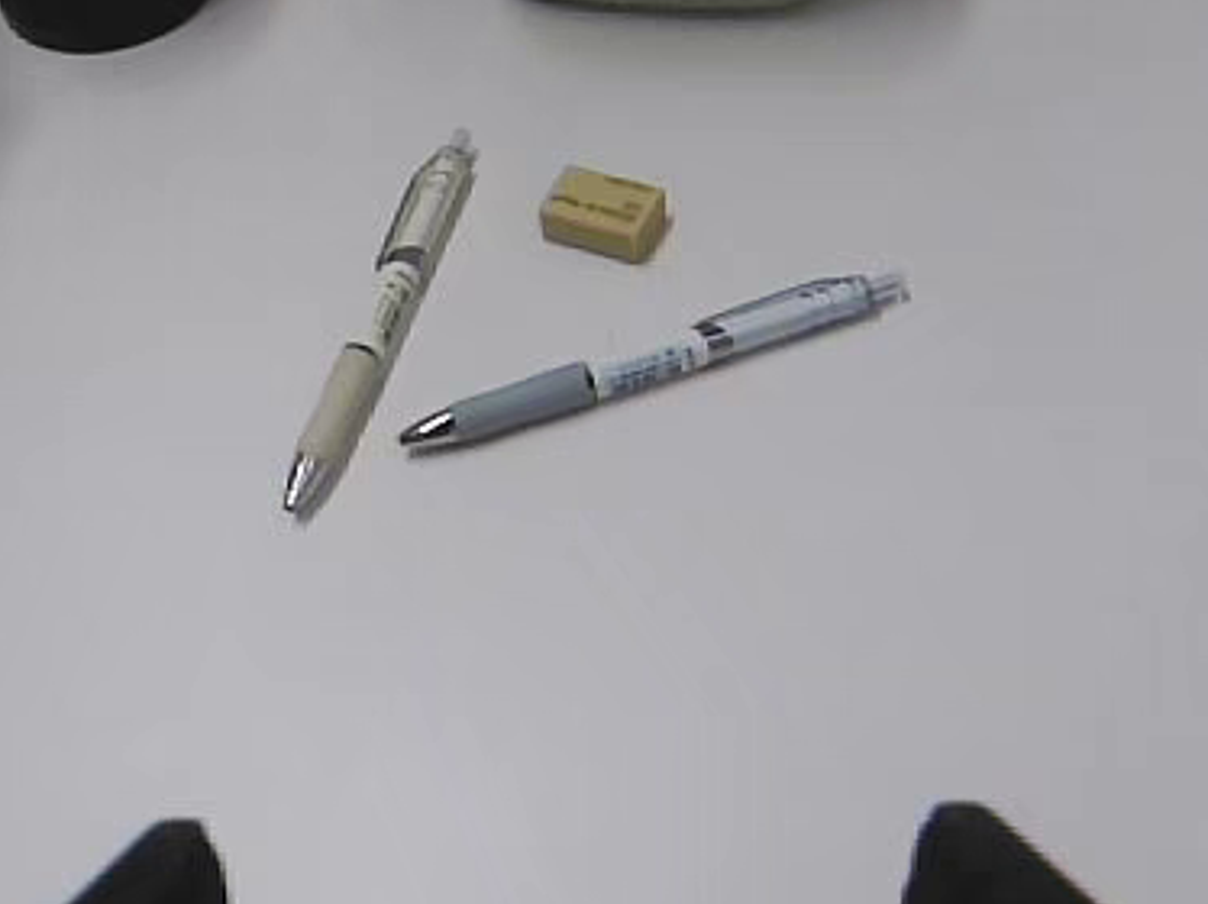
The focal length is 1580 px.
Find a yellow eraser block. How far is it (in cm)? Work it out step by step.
Location: (612, 214)
Edge pixels: (548, 199), (663, 230)
Size in pixels = √((663 − 548)² + (230 − 199)²) = 119 px
Actual size ≈ 3.4 cm
Depth = focal length × actual size / size in pixels = 1580 × 3.4 / 119 = 45.1 cm
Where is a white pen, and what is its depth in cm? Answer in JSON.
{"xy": [437, 188], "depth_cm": 46.6}
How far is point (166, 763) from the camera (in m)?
0.375
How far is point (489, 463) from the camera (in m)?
0.417
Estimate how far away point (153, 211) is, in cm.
48.2
